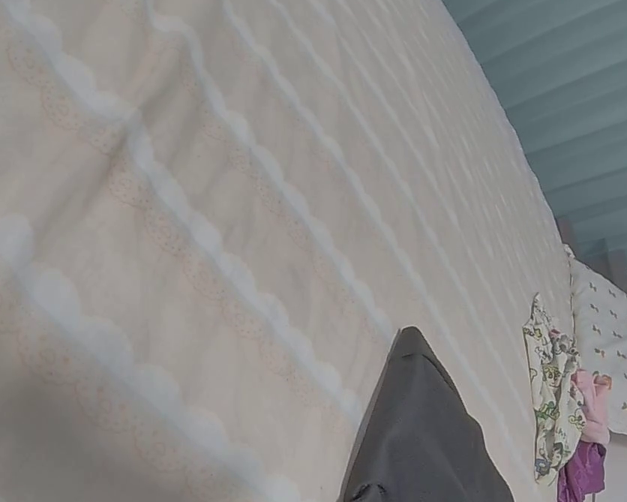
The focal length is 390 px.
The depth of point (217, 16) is 25.4 centimeters.
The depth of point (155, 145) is 18.5 centimeters.
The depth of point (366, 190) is 33.1 centimeters.
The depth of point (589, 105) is 135.6 centimeters.
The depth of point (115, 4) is 19.2 centimeters.
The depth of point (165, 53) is 20.6 centimeters.
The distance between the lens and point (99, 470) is 11.6 centimeters.
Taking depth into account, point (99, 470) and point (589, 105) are 183.0 centimeters apart.
